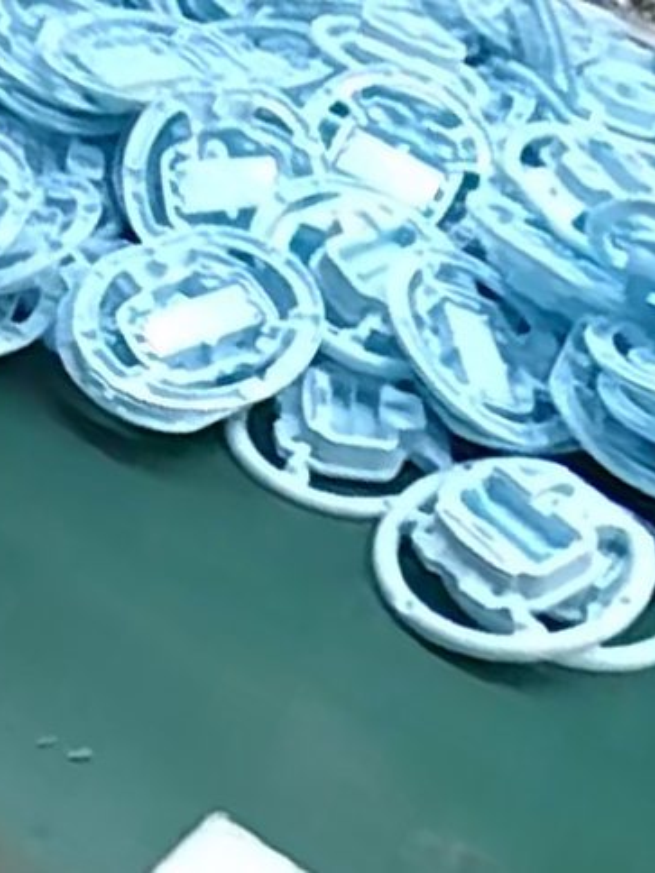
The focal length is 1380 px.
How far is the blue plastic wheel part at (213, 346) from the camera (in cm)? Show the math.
Edges: (73, 319), (323, 319)
Real span: about 10.9 cm
Span in the image = 323 - 73 = 250 px
Distance from the camera = focal length * real span / span in the image = 1380 * 10.9 / 250 = 60.2 cm
